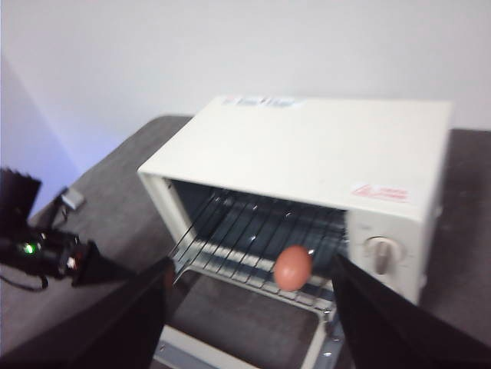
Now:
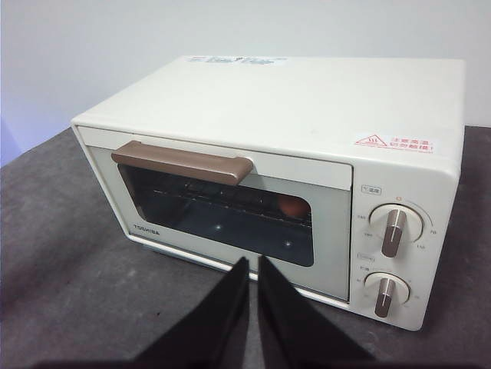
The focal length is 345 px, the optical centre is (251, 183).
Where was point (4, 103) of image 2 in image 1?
[57, 123]
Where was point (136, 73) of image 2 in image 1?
[172, 94]
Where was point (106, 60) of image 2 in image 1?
[144, 84]
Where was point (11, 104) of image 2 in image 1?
[63, 123]
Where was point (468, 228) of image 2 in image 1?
[465, 233]
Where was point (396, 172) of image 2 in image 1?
[379, 217]
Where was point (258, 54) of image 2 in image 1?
[279, 74]
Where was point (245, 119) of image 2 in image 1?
[269, 168]
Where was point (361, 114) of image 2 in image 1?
[358, 164]
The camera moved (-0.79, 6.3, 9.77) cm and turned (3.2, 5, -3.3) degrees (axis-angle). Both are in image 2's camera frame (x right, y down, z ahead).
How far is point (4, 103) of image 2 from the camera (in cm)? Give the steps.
Same point in image 1: (57, 123)
Lens distortion: small
Without the rotation = (57, 123) rotated by (-3.2, -5, 3.3) degrees = (21, 128)
Parallax in y = 128 - 103 = 25 px
Pixels from centre = 128 - 183 = -55 px
Depth = (focal length * move down - pixels from centre * move ahead) / parallax = (345 * 6.3 - (-55) * 9.77) / 25 = (2173.5 - (-537.35)) / 25 = 2710.85 / 25 = 108.4 cm
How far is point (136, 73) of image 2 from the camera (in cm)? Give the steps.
Same point in image 1: (172, 94)
Lens distortion: small
Without the rotation = (172, 94) rotated by (-3.2, -5, 3.3) degrees = (146, 107)
Parallax in y = 107 - 73 = 34 px
Pixels from centre = 107 - 183 = -76 px
Depth = (focal length * move down - pixels from centre * move ahead) / parallax = (345 * 6.3 - (-76) * 9.77) / 34 = (2173.5 - (-742.52)) / 34 = 2916.02 / 34 = 85.8 cm
